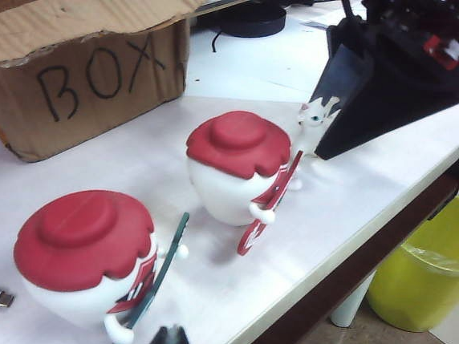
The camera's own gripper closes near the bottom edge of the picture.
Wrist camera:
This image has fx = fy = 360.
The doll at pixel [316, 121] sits 22.6 centimeters from the gripper's fingertips.
